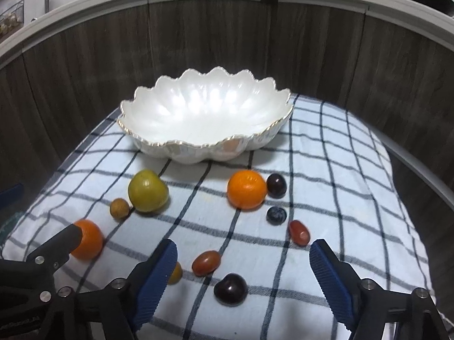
Operator: How wide do my fingers need to spread to hold the red grape tomato @ (206, 262)?
Robot: Something like 2.0 centimeters.
Operator: Depth to the red grape tomato @ (206, 262), please.
Robot: That's 17.2 centimeters.
Operator: what is distance of the dark plum @ (230, 289) to the camera
Robot: Somewhere near 15.1 centimeters.
